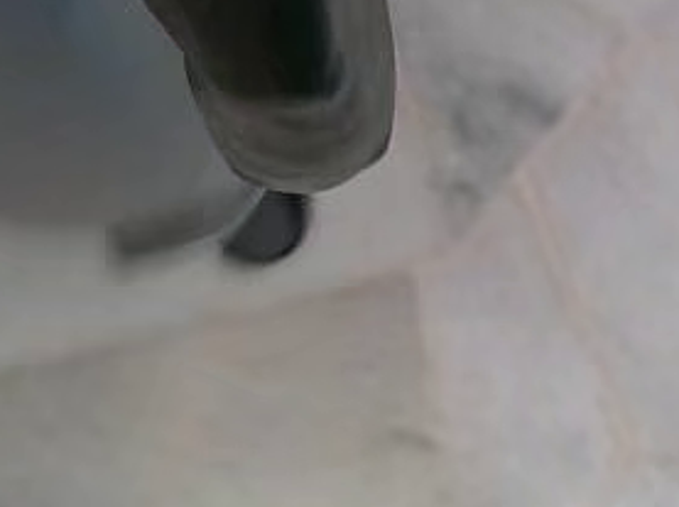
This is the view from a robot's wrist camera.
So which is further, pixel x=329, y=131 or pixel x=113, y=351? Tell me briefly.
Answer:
It's pixel x=113, y=351.
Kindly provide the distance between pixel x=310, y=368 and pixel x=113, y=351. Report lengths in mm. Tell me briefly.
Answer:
114 millimetres
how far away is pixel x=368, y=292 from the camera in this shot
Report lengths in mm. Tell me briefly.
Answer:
Around 605 millimetres.
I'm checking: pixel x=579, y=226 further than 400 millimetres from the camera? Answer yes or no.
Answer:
yes
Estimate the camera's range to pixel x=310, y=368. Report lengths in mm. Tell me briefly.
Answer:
Looks like 601 millimetres.
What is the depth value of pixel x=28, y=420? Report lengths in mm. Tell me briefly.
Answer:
It's roughly 596 millimetres from the lens.
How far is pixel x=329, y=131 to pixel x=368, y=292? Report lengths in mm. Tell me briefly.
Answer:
Looks like 525 millimetres.
